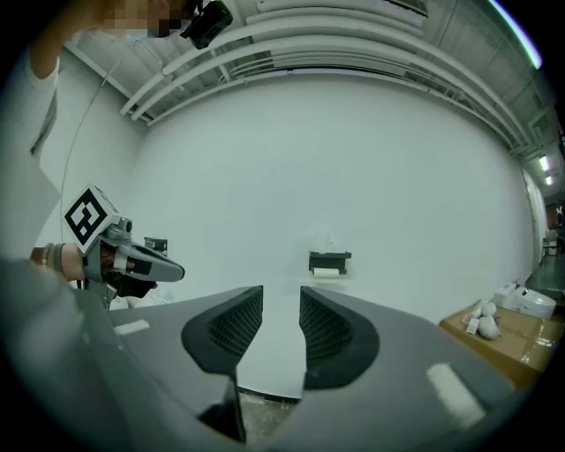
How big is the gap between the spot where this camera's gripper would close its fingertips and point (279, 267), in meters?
0.538

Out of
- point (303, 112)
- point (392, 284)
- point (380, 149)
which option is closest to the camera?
point (392, 284)

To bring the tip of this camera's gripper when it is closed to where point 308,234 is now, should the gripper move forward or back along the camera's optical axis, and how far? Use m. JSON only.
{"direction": "forward", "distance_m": 0.516}

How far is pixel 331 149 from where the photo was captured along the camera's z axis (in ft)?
2.190

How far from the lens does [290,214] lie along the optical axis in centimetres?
65.0

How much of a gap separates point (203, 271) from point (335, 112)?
1.302m

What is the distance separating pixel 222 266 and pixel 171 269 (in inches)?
21.81

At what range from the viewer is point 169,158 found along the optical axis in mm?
911

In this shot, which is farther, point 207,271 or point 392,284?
point 207,271

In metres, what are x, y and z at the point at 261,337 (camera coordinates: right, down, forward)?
(-0.106, 0.609, 0.577)

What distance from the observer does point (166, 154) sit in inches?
36.64

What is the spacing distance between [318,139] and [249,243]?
0.698 m

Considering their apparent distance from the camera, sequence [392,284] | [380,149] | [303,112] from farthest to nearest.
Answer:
1. [303,112]
2. [380,149]
3. [392,284]

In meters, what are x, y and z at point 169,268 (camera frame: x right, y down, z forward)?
(-0.167, 0.068, 0.157)

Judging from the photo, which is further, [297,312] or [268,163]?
[268,163]

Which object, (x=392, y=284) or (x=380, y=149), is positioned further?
(x=380, y=149)

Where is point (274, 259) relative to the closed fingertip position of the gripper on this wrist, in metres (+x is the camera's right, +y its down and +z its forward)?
(-0.025, 0.121, 0.523)

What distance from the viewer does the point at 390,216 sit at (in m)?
0.566

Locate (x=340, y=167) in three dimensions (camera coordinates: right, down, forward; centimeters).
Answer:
(31.1, -29.7, 64.5)

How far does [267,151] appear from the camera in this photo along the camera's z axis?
728 mm

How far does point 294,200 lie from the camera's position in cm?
65.7

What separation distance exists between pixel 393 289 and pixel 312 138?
929mm

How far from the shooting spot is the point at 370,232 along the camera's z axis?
0.575m

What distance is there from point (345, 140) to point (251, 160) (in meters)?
0.569

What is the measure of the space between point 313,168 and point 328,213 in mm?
254

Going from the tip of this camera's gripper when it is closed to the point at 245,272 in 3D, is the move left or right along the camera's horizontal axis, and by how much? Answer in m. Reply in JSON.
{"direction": "left", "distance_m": 0.175}

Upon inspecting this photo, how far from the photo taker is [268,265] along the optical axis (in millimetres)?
630
